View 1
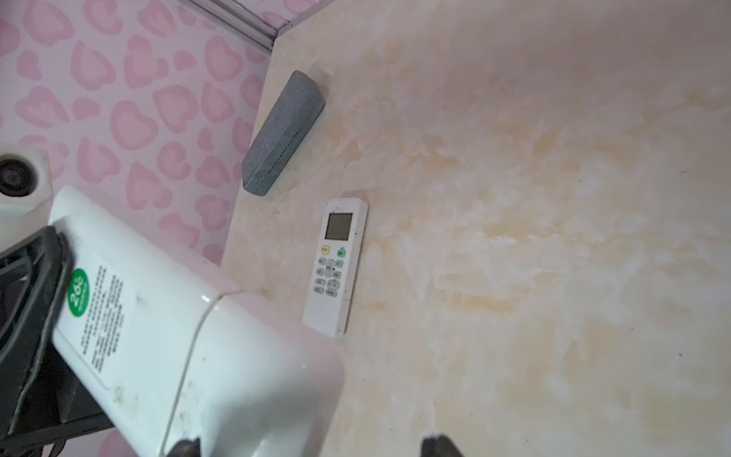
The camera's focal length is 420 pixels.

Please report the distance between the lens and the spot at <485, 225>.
333 millimetres

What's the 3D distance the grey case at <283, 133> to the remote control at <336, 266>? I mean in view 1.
203 millimetres

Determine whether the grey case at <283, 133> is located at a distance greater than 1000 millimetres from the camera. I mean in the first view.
No

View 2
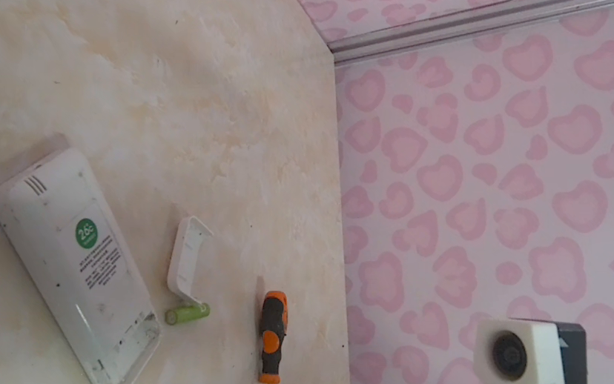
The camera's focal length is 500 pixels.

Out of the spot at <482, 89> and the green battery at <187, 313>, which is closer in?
The green battery at <187, 313>

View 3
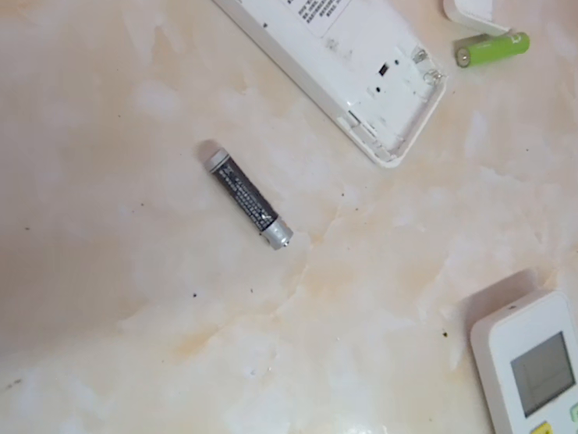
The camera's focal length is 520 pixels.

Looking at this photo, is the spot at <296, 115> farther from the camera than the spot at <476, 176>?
No

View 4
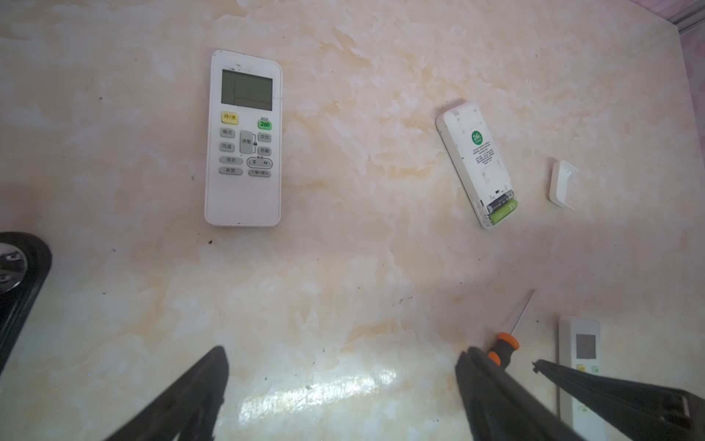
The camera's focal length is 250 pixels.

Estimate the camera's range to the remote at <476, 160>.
264 millimetres

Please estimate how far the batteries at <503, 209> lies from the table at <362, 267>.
174 millimetres

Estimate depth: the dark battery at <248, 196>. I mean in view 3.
199 millimetres

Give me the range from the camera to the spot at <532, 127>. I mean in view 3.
274 millimetres

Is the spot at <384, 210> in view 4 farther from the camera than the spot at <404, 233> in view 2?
No

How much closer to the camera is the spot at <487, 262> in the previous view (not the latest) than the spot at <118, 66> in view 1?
343 millimetres

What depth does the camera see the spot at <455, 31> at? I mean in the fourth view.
302 millimetres

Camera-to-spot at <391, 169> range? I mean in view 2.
841 millimetres

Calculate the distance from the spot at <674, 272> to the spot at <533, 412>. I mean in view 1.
108 millimetres

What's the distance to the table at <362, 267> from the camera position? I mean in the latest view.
227 millimetres

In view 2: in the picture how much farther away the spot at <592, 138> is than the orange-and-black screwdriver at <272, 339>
279 millimetres

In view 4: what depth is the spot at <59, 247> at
162 millimetres

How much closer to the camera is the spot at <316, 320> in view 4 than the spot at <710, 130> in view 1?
45 millimetres

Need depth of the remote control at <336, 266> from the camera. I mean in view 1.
420 millimetres

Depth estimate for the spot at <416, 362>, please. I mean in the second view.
782 millimetres

